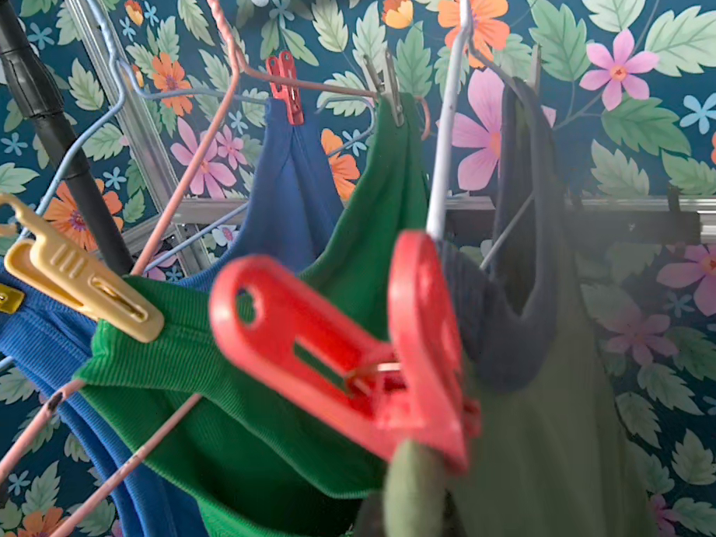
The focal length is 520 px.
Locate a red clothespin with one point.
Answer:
[351, 357]

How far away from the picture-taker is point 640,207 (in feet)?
1.441

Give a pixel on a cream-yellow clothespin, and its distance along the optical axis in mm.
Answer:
[75,273], 195 mm

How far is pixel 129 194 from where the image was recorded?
861 millimetres

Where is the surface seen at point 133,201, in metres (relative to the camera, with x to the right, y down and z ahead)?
(-0.359, -0.105, 0.868)

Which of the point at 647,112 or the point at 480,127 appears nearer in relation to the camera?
the point at 647,112

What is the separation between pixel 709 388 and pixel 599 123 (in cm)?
27.5

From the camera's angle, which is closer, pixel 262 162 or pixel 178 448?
pixel 178 448

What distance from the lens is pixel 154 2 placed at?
0.691m

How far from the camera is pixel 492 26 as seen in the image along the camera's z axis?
45.5cm

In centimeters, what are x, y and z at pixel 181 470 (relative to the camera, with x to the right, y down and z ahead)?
(-7.8, 8.4, 25.1)

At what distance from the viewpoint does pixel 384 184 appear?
0.338 m

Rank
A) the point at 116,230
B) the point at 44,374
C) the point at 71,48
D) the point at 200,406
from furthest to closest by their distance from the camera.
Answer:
1. the point at 71,48
2. the point at 116,230
3. the point at 44,374
4. the point at 200,406

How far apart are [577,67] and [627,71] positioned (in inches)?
1.62

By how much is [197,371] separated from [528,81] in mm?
377

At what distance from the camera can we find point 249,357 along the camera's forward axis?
8.5 cm

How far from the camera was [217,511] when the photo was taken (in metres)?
0.260

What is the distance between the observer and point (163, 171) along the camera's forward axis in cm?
86.5

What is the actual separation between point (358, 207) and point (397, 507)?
0.844 feet
